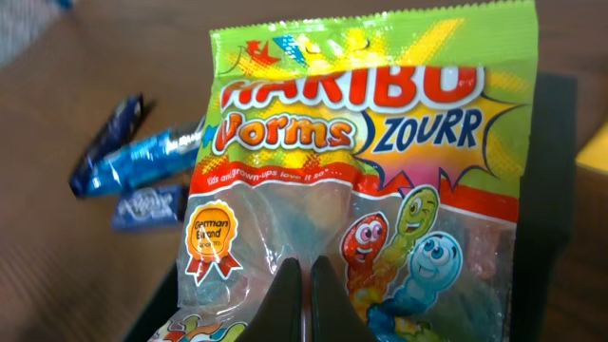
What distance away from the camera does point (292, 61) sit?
0.145 metres

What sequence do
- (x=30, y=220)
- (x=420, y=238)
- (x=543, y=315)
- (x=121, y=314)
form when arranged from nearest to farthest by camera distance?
(x=420, y=238) < (x=543, y=315) < (x=121, y=314) < (x=30, y=220)

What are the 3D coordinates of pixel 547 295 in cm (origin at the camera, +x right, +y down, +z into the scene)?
(17.0, 8.7, 21.0)

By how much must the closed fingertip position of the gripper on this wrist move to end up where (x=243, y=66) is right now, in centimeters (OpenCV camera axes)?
(-2.8, -8.4, 5.4)

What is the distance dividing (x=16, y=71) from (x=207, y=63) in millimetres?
433

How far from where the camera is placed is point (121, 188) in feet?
1.081

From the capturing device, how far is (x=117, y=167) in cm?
32.2

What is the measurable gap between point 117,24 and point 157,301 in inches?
23.19

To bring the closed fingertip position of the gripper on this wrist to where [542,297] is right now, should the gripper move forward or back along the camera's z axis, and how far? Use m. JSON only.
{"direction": "forward", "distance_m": 0.114}

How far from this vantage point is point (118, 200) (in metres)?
0.351

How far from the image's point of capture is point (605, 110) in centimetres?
26.5

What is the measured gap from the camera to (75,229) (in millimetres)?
344

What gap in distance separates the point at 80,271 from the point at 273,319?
0.344 meters

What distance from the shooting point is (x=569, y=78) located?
28.9 centimetres

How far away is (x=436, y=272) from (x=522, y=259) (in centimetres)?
15.9

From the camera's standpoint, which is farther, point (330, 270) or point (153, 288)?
point (153, 288)

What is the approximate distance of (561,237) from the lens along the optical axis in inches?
8.83

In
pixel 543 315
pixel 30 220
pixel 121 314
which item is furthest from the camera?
pixel 30 220

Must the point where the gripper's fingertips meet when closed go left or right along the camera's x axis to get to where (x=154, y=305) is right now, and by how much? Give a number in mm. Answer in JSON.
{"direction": "left", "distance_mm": 92}

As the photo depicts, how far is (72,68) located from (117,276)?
1.404 feet

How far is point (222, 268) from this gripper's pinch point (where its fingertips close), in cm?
3.3

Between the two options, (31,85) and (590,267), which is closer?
(590,267)

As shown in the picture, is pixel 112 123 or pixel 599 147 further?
pixel 112 123

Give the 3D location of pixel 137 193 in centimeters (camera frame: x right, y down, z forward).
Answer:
(-17.2, 2.5, 32.1)

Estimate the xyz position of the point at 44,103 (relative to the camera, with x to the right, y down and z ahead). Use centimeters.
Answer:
(-42.1, -10.9, 49.9)

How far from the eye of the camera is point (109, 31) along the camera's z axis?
22.54 inches

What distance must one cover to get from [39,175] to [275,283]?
0.478 m
